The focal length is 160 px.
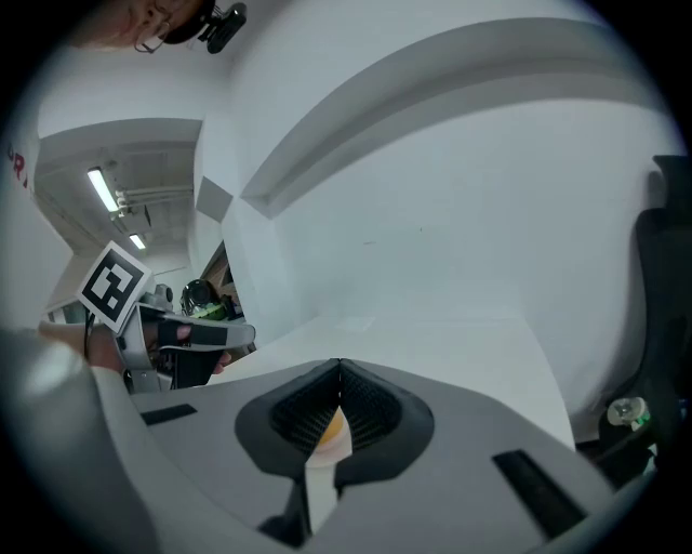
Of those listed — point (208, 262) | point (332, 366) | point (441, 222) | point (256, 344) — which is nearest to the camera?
point (332, 366)

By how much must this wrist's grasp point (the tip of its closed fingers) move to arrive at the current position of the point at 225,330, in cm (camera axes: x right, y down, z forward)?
(-10.7, -0.2, 2.5)

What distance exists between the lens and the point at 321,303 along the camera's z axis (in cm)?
77.6

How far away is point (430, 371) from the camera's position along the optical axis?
0.285 metres

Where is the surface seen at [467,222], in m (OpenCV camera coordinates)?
(0.320, -0.143, 0.359)

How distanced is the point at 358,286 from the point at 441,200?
1.313 feet

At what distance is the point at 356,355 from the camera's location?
41.3cm

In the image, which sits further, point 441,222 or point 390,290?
point 390,290

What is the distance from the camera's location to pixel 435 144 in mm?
345

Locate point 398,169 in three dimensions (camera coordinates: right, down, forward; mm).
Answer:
(159, -322, 427)

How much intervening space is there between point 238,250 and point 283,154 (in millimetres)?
580

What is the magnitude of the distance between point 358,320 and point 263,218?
771 millimetres

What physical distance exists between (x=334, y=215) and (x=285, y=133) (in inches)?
13.86

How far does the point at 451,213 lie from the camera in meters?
0.378

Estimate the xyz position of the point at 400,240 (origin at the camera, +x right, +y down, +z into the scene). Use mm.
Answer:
(170, -111, 484)

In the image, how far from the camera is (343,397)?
0.318ft

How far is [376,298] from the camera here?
58.4cm

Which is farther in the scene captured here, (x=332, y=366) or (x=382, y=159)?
(x=382, y=159)

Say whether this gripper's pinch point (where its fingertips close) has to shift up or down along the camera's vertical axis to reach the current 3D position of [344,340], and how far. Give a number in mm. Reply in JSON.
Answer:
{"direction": "down", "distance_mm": 152}

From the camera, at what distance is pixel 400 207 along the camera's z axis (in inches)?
17.97

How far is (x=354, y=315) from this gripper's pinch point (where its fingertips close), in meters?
0.574

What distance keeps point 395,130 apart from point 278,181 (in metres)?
0.617

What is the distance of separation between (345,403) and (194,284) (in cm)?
167.0

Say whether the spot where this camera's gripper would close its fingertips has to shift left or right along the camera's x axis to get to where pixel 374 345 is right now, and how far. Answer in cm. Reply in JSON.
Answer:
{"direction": "right", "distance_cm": 8.9}

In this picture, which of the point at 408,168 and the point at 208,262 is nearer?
the point at 408,168

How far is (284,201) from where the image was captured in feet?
2.521

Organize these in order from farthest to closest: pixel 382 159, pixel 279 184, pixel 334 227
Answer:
pixel 279 184, pixel 334 227, pixel 382 159
